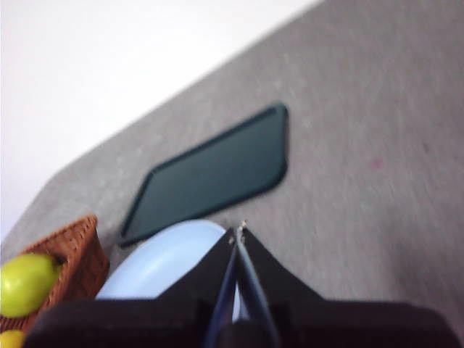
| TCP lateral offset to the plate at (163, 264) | Left by 8.2 cm. |
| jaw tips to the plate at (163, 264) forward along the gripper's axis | 19.3 cm. |
